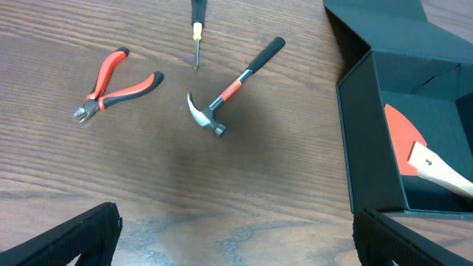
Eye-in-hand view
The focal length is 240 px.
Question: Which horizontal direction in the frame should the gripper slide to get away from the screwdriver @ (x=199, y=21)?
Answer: right

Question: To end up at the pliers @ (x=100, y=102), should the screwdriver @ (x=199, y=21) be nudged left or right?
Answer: left

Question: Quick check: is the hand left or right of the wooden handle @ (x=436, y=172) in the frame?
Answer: left

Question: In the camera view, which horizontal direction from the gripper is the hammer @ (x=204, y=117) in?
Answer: left

